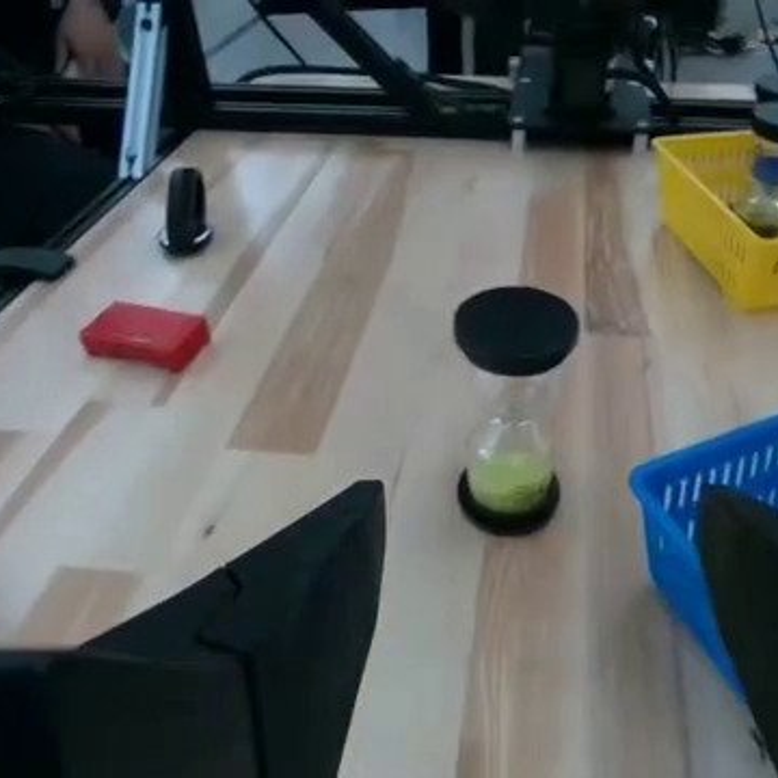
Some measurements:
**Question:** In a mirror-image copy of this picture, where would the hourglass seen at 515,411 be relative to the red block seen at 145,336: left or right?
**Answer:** left

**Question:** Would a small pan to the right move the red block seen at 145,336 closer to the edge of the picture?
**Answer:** yes

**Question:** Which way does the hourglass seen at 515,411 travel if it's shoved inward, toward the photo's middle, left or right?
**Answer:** left

